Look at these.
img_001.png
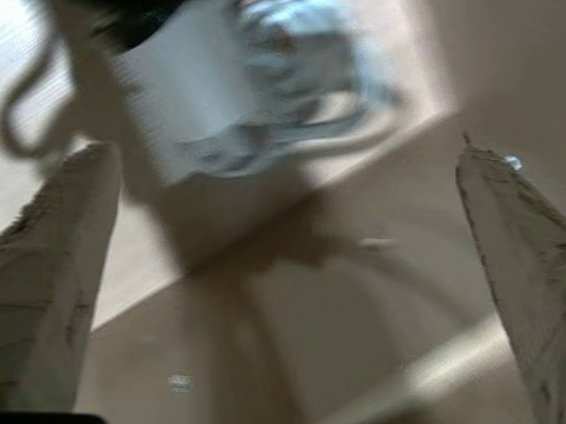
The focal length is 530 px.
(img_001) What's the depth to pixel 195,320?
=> around 27.5 cm
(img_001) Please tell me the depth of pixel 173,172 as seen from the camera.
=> around 25.5 cm
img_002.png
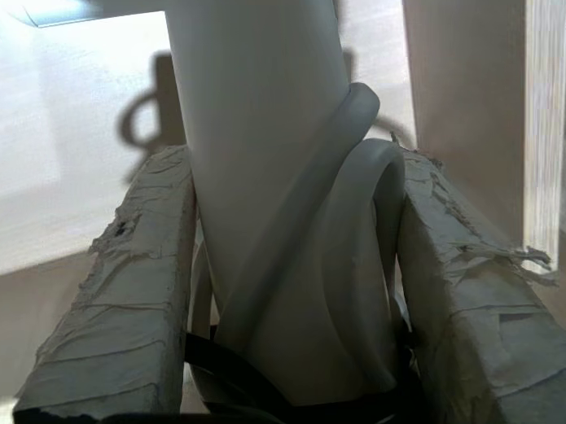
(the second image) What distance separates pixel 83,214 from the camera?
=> around 33.8 cm
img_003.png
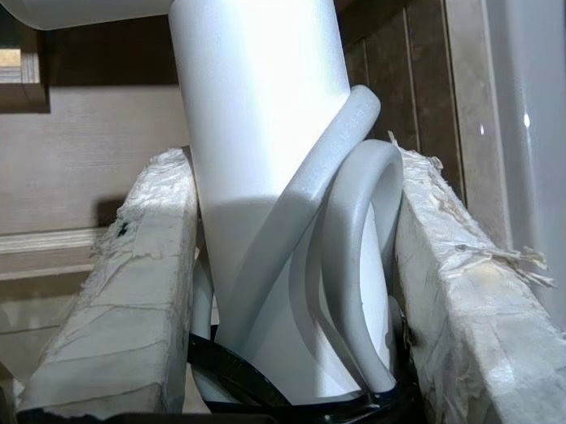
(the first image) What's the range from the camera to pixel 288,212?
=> around 29.1 cm
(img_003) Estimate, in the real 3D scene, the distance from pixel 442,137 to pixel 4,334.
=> around 78.8 cm
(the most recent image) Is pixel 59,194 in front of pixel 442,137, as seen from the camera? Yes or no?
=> no
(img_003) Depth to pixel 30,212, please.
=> around 62.2 cm
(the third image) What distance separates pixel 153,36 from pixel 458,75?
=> around 45.5 cm
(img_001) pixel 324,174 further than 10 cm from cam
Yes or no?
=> yes
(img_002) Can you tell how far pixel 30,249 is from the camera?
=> around 33.8 cm
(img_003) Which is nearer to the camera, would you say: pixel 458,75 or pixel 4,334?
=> pixel 458,75
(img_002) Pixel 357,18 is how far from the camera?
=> around 32.5 cm
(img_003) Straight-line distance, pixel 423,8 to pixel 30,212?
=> around 49.8 cm
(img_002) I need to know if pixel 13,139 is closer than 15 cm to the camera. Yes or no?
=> no
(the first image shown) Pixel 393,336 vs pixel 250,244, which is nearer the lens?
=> pixel 393,336
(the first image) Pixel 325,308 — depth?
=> around 25.0 cm
